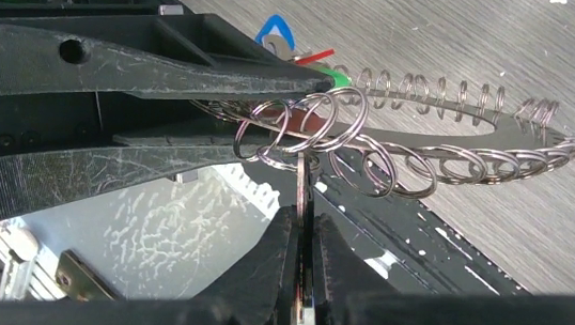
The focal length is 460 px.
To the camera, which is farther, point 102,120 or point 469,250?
point 469,250

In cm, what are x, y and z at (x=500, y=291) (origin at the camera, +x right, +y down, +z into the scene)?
(18.7, 11.3, 39.1)

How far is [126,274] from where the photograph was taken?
64.9cm

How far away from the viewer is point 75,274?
27.40 inches

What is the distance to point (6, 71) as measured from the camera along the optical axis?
0.473 feet

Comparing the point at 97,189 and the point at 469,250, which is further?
the point at 469,250

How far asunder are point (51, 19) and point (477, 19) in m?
0.301

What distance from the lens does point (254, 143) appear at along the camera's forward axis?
152 millimetres

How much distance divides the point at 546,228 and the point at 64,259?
64.5 cm

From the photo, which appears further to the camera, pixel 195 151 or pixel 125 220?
pixel 125 220

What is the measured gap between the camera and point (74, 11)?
177mm

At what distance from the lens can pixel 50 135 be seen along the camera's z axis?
6.72 inches

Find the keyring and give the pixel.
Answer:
(510, 128)

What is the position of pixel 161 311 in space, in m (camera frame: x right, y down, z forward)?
(-0.009, 0.011, 0.034)

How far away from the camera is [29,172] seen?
0.155m

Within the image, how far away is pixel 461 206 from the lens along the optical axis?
39.0 centimetres

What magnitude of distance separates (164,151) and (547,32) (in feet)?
0.980

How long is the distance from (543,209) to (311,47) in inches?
9.49
